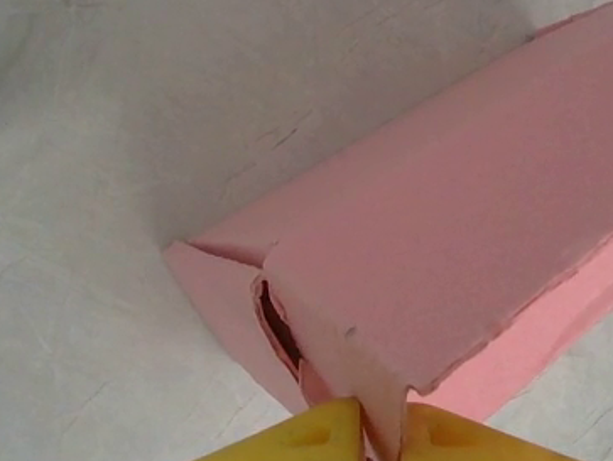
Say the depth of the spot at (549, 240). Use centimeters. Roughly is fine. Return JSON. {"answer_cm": 8}
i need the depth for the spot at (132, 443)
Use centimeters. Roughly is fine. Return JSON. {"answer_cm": 20}
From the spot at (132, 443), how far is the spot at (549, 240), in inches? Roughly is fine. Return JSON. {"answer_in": 6}
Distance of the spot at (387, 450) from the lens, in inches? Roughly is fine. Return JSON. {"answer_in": 3}
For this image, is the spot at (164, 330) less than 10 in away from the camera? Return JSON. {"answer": true}
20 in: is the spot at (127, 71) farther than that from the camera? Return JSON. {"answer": false}
